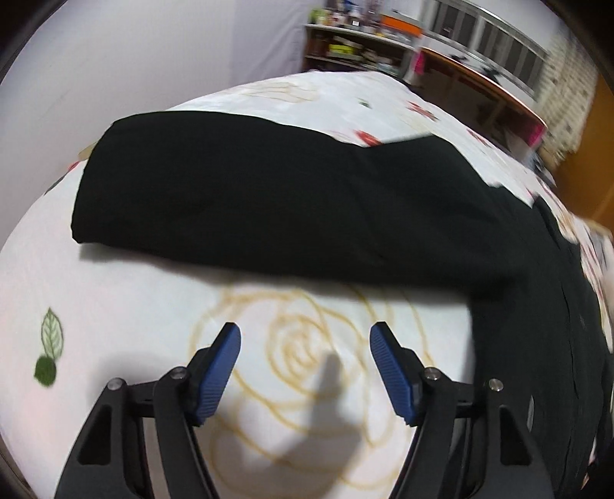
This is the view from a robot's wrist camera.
Which has the lower depth value, point (410, 359) or the white rose-print sheet seen at (134, 326)?
It looks like point (410, 359) is nearer.
Is the camera closer to point (237, 367) than to point (442, 189)?
yes
What distance is there between point (479, 141) and the white rose-print sheet seen at (134, 326) (millimetres)?
1040 millimeters
